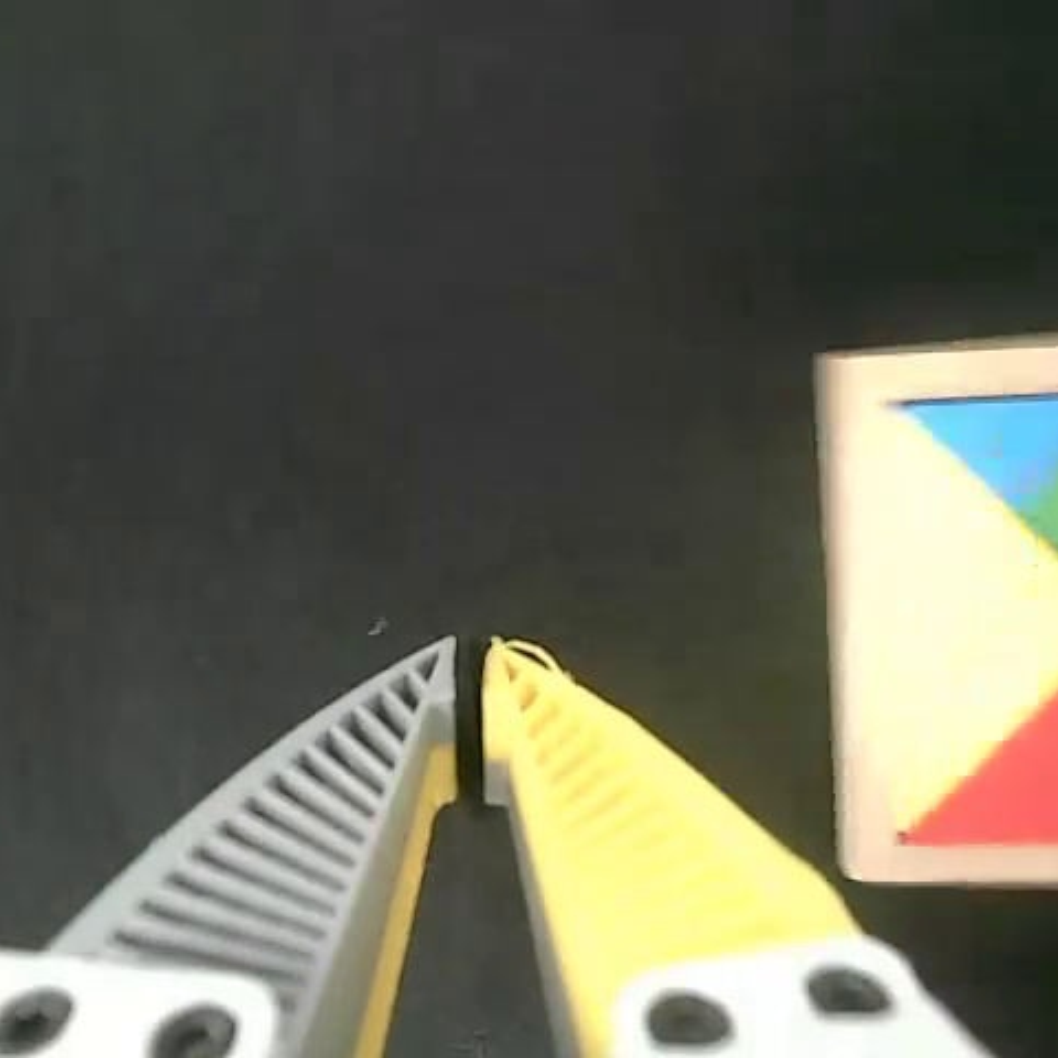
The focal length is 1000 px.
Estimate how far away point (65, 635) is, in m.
0.236
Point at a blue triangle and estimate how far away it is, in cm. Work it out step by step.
Pixel: (1012, 439)
Endpoints: (1021, 398), (1027, 510)
Size in the image = √((1027 - 1021)² + (510 - 398)²) = 112 px
True size ≈ 2.4 cm
Depth = focal length × true size / size in the image = 1000 × 2.4 / 112 = 21.4 cm
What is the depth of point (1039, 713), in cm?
22.1
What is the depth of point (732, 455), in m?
0.223
